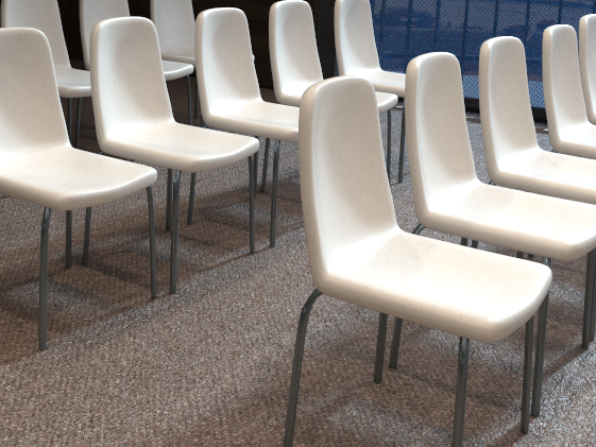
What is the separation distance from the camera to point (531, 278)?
91.0 inches

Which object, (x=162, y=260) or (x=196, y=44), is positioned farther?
(x=196, y=44)

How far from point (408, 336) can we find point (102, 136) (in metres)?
1.26

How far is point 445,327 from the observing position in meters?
2.09

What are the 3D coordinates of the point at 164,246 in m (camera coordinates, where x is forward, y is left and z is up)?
(3.69, 0.53, -0.09)

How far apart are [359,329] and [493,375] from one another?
0.44 m

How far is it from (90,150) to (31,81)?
195 cm

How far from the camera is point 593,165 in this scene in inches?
134

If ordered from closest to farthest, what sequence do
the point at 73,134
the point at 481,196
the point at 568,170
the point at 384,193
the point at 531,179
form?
the point at 384,193 → the point at 481,196 → the point at 531,179 → the point at 568,170 → the point at 73,134

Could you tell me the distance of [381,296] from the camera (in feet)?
7.07

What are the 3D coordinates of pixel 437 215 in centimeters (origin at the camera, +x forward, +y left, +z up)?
(273, -39, 3)

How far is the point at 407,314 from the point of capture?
6.98 ft

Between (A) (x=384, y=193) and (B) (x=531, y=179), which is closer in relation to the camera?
(A) (x=384, y=193)

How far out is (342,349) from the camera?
296cm

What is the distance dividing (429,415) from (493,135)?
1.07m

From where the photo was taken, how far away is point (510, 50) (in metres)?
3.39

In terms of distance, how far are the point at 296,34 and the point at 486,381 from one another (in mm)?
2259

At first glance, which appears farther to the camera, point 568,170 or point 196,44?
point 196,44

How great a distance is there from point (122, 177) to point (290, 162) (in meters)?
2.17

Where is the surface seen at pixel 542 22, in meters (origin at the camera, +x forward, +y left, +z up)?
(6.11, -1.58, 1.30)

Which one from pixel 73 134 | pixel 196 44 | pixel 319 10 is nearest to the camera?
pixel 196 44

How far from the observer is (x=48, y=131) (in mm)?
3147

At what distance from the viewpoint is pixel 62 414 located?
247 cm
